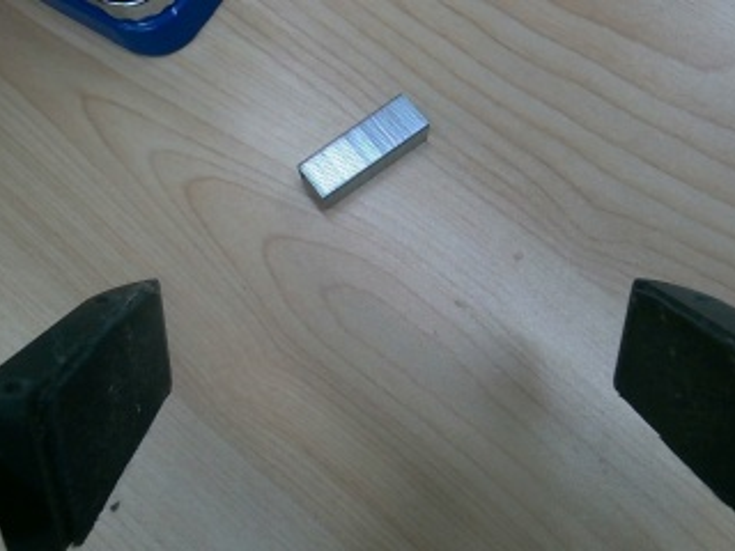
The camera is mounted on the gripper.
extra camera distance the spot at pixel (423, 226) compared to the spot at pixel (17, 373): 3 inches.
depth of the spot at pixel (706, 265): 5 inches.
the spot at pixel (368, 384) camera range: 5 inches.
lens-to-spot at pixel (256, 122) distance: 6 inches.
